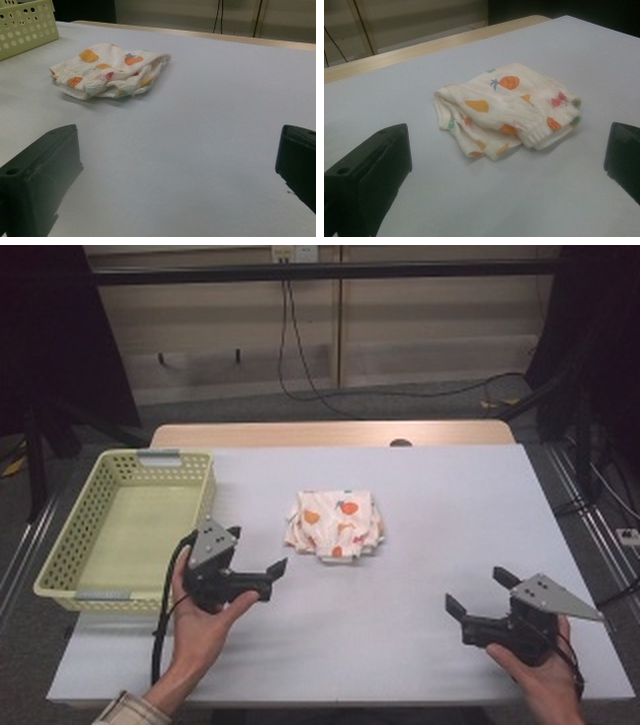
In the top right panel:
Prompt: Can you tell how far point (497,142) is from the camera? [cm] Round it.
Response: 22 centimetres

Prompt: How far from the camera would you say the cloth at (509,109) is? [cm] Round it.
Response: 25 centimetres

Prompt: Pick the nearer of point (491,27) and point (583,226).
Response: point (583,226)

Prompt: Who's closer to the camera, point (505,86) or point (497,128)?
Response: point (497,128)

